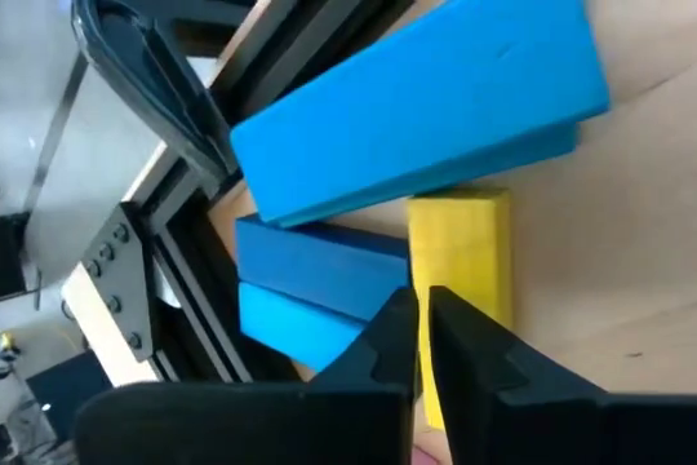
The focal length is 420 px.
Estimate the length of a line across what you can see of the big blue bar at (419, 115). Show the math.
Real size ≈ 3.7 cm
Edges: (397, 32), (439, 188)
Size in pixels = √((439 − 397)² + (188 − 32)²) = 162 px
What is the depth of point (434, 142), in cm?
8.6
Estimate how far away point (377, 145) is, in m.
0.093
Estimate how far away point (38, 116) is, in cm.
201.6
